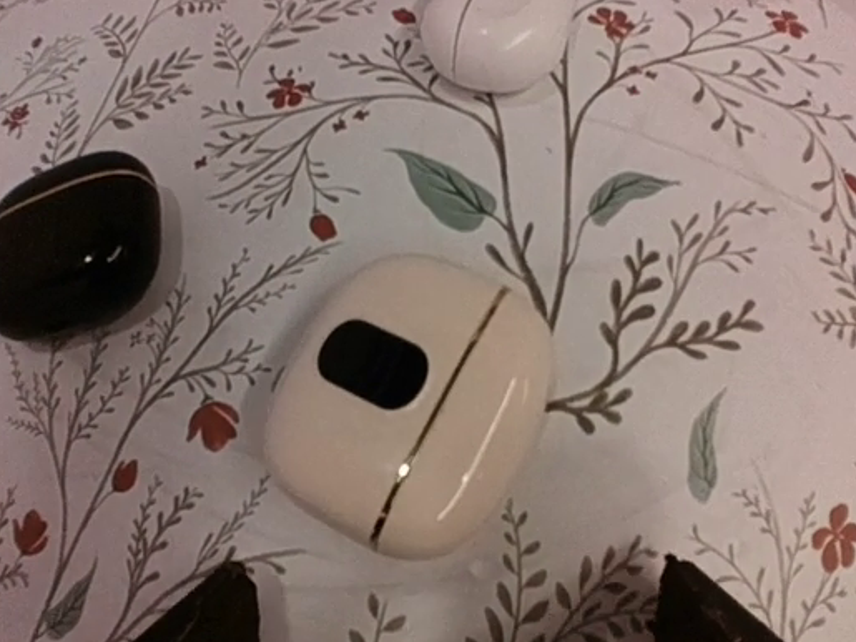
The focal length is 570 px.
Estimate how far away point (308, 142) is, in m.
0.144
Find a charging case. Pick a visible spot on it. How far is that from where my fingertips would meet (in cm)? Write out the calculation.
Where the fingertips would meet: pixel (457, 595), depth ≈ 9.4 cm
Charging case: pixel (406, 419), depth ≈ 8.9 cm
Forward = object depth - fingertip depth = 8.9 - 9.4 = -0.5 cm
Right of the fingertips ≈ -0.8 cm
Down from the fingertips ≈ -3.4 cm
Total distance = √(forward² + right² + down²) = √((-0.5)² + (-0.8)² + (-3.4)²) = 3.5 cm
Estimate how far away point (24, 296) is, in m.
0.105
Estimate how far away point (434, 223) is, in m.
0.131
